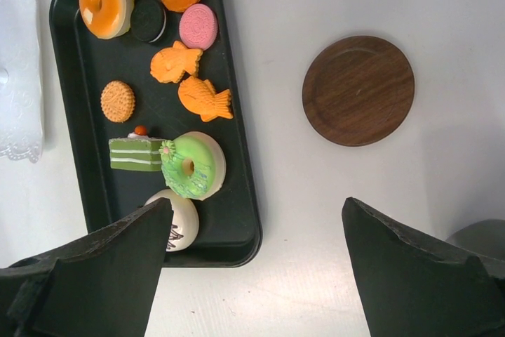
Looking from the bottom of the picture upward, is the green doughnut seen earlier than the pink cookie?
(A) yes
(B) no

A

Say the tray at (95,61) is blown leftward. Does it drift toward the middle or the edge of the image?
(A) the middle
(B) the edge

B

